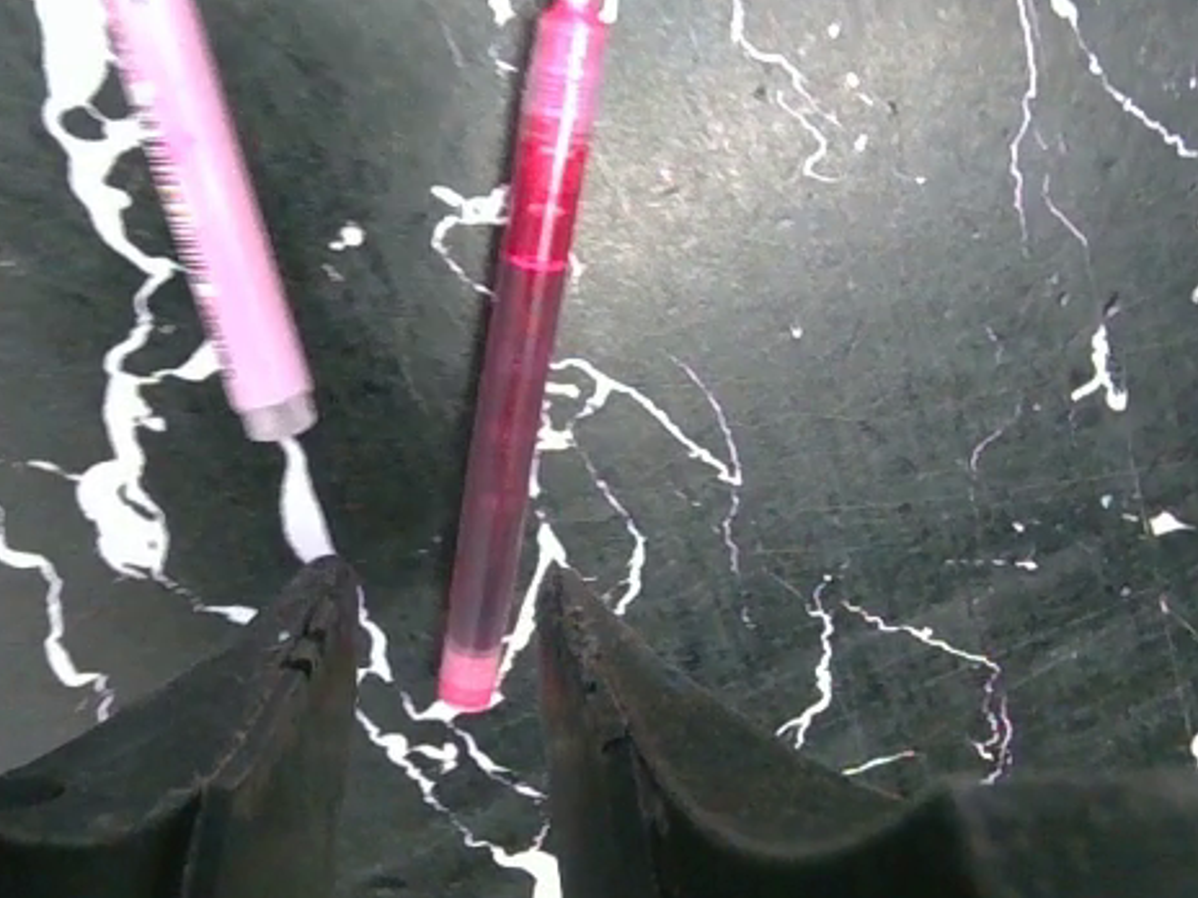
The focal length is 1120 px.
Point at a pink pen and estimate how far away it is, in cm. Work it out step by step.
Position in the image: (256, 310)
Endpoints: (147, 135), (226, 109)
Size in the image = √((226 − 147)² + (135 − 109)²) = 83 px
True size ≈ 1.1 cm
Depth = focal length × true size ÷ size in the image = 1120 × 1.1 ÷ 83 = 14.8 cm
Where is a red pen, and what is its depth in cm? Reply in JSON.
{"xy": [574, 21], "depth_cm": 14.5}
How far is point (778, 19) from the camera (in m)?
0.155
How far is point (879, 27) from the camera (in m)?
0.156
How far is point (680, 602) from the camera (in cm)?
19.3
